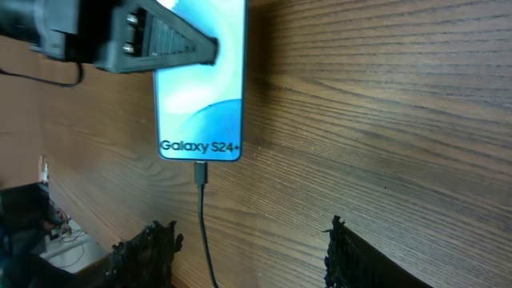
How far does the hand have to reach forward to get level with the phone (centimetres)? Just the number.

13.9

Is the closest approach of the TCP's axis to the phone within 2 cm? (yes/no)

No

